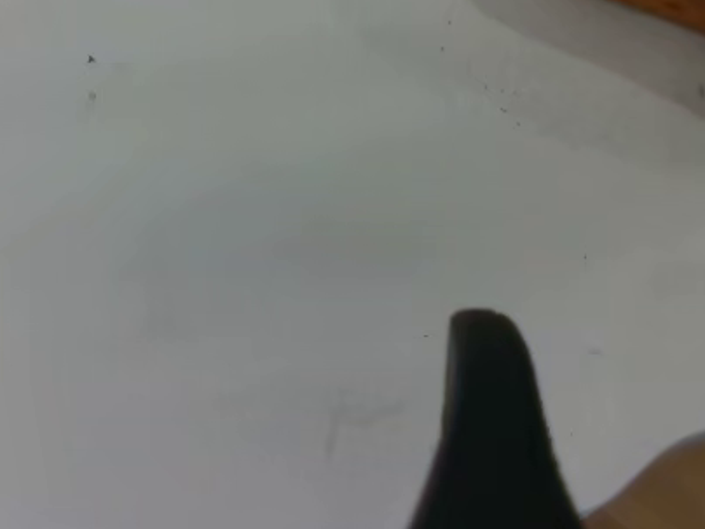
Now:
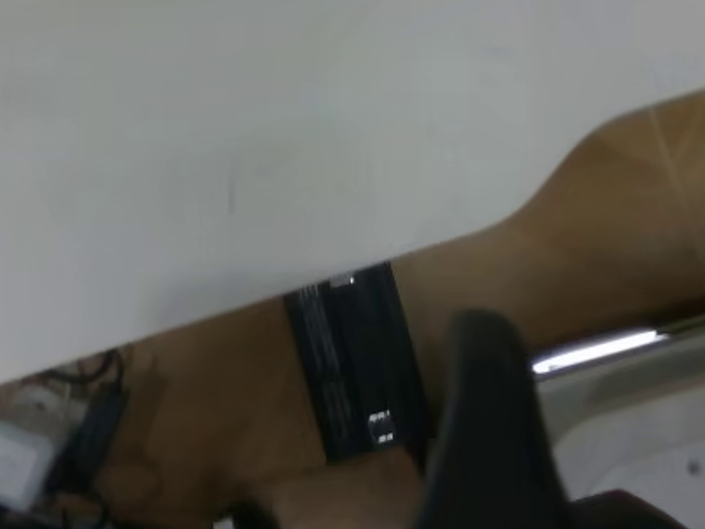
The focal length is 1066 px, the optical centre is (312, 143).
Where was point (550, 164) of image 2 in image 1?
[631, 469]
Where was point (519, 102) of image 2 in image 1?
[605, 404]
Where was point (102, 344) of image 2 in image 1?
out of view
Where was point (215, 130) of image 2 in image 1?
[324, 378]
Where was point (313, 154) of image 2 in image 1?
[409, 416]
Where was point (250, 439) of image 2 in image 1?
out of view
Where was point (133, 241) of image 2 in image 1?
[231, 466]
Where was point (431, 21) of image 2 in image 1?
[532, 318]
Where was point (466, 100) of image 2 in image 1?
[556, 393]
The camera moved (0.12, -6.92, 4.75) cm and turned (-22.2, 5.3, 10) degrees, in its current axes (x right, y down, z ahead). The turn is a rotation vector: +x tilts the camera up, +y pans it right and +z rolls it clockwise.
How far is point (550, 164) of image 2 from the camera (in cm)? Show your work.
Match in image 1: (631, 469)
Lens distortion: small
Corrected for the turn = (631, 469) rotated by (22.2, -5.3, -10) degrees = (531, -3)
Parallax in y = -3 − 164 = -167 px
Pixels from centre = -3 − 143 = -146 px
Depth = (focal length × move down − pixels from centre × move ahead) / parallax = (1066 × (-6.92) − (-146) × 4.75) / (-167) = (-7376.72 − (-693.5)) / (-167) = -6683.22 / (-167) = 40.0 cm
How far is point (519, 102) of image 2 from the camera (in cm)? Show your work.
Match in image 1: (605, 404)
Lens distortion: small
Corrected for the turn = (605, 404) rotated by (22.2, -5.3, -10) degrees = (502, -59)
Parallax in y = -59 − 102 = -161 px
Pixels from centre = -59 − 143 = -202 px
Depth = (focal length × move down − pixels from centre × move ahead) / parallax = (1066 × (-6.92) − (-202) × 4.75) / (-161) = (-7376.72 − (-959.5)) / (-161) = -6417.22 / (-161) = 39.9 cm
